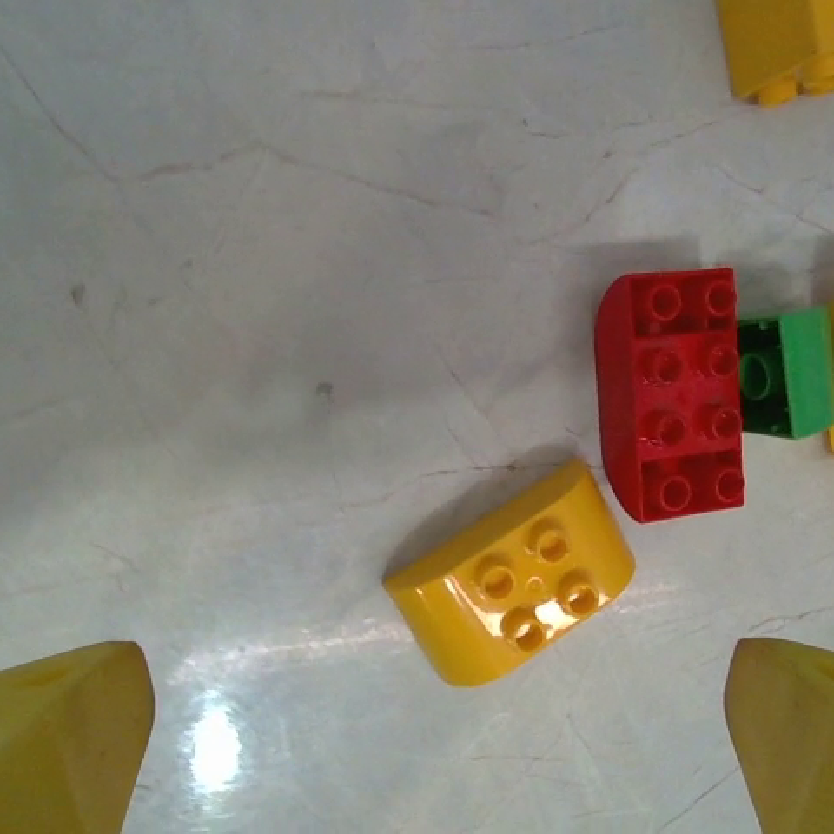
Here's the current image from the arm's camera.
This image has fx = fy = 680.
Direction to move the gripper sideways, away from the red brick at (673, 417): left.
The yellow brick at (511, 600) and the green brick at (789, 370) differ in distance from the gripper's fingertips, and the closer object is the yellow brick.
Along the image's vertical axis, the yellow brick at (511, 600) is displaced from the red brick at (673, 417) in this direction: down.
